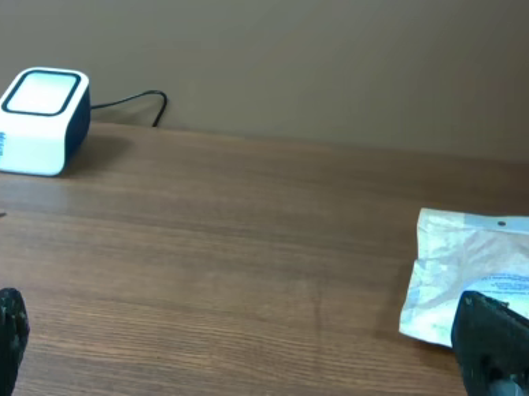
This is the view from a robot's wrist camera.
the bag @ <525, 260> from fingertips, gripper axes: right: 0.226 meters, down: 0.155 meters and forward: 0.212 meters
